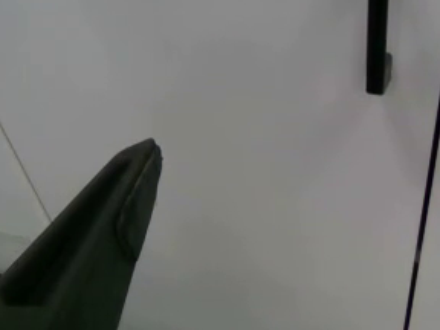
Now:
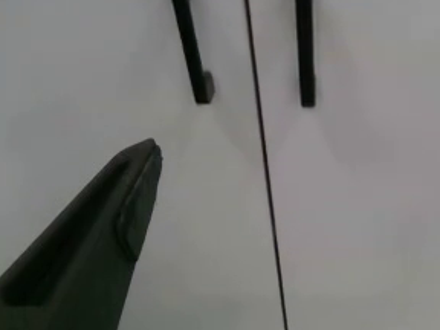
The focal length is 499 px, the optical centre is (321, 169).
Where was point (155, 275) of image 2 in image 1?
[269, 277]
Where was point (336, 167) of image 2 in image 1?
out of view
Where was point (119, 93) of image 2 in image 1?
[277, 67]
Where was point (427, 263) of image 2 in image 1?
out of view
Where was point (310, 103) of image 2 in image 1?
out of view
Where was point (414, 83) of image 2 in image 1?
out of view
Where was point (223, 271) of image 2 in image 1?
[346, 290]
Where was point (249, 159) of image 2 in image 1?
[411, 170]
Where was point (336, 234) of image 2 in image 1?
out of view
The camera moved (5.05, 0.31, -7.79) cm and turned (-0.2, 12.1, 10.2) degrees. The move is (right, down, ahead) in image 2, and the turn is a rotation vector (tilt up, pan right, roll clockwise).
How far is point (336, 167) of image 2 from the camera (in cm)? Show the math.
In image 1: out of view, so can't triangulate
Depth by eye ≈ 43.6 cm
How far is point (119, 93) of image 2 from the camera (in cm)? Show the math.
In image 1: (277, 67)
Lens distortion: small
Corrected for the turn = (277, 67) rotated by (0.2, -12.1, -10.2) degrees = (149, 80)
Shift in x = 149 − 119 = 30 px
Pixels from centre = 149 − 321 = -172 px
Depth = (focal length × move right − pixels from centre × move ahead) ÷ shift = (499 × 5.05 − (-172) × (-7.79)) ÷ 30 = (2519.95 − 1339.88) ÷ 30 = 1180.07 ÷ 30 = 39.3 cm
